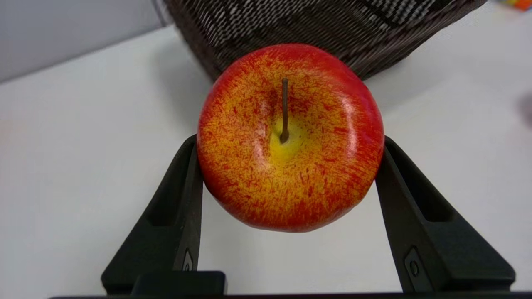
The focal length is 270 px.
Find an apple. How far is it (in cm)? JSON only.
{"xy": [287, 184], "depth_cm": 9.3}
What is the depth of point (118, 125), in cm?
32.3
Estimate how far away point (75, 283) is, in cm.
23.7
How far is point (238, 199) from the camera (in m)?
0.095
